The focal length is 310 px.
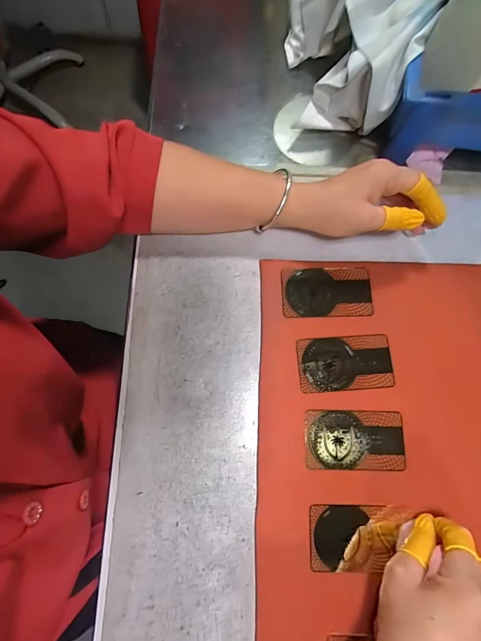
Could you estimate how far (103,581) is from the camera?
0.256m

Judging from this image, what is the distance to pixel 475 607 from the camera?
195mm

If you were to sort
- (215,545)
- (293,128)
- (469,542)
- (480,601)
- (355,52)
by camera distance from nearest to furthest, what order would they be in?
(480,601) < (469,542) < (215,545) < (355,52) < (293,128)

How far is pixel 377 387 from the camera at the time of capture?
28.4 cm

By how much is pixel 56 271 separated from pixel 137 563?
97.4 centimetres

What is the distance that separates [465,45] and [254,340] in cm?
28.8

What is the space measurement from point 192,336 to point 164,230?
10.7 cm

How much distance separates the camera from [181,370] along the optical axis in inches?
11.38

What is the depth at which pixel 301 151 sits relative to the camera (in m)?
0.360

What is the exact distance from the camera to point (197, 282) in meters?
0.307

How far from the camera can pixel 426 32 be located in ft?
0.859

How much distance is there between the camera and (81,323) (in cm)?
40.3

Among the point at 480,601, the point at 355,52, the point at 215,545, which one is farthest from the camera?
the point at 355,52

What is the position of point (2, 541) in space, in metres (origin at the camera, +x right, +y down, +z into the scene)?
(-0.127, 0.118, 0.169)

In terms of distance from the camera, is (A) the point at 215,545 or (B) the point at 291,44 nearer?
(A) the point at 215,545

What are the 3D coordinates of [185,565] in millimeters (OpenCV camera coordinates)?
(-45, 199, 258)

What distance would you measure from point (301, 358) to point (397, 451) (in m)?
0.114

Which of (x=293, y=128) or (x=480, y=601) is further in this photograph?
(x=293, y=128)

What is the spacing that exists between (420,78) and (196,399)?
13.29 inches

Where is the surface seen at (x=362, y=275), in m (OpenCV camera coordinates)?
(0.117, -0.044, 0.304)

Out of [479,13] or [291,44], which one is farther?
[291,44]

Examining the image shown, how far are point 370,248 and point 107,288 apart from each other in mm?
958

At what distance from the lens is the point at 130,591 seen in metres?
0.255
